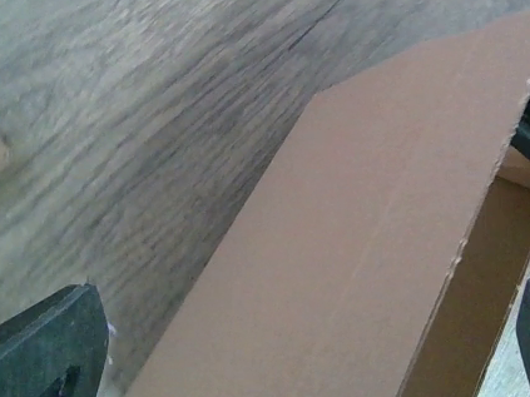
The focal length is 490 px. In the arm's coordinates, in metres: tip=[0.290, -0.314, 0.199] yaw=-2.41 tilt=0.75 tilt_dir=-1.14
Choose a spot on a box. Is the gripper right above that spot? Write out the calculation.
Box: at (350, 303)
Where the gripper would land: (242, 293)
Offset right in the picture ≈ 0.021 m
Offset up in the picture ≈ -0.001 m
Picture right, in the arm's axes = (cos(yaw), sin(yaw)) = (cos(-2.41), sin(-2.41)) = (-0.744, -0.668)
Picture up, in the arm's axes = (-sin(yaw), cos(yaw)) = (0.668, -0.744)
Move = offset right × picture right + offset up × picture up = 0.021 × (-0.744, -0.668) + (-0.001) × (0.668, -0.744) = (-0.016, -0.013) m
New position = tip + move = (0.290, -0.314) + (-0.016, -0.013) = (0.274, -0.327) m
Length of the move = √((-0.016)² + (-0.013)²) = 0.021 m
Lined up (within 0.02 m)? 0.021 ≥ 0.02, so no
